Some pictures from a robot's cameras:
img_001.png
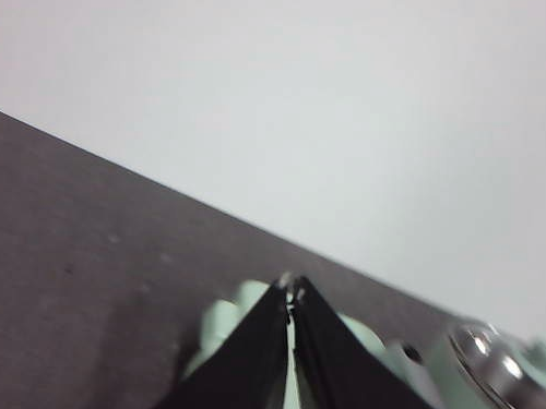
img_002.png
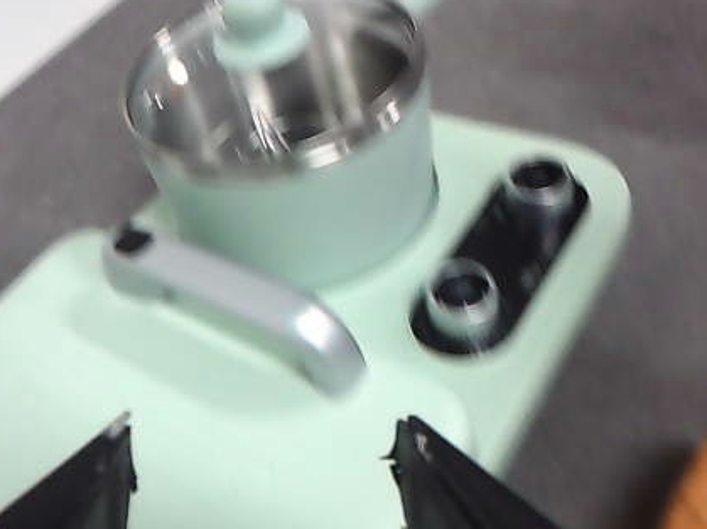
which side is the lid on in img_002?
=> left
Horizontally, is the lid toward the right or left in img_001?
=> right
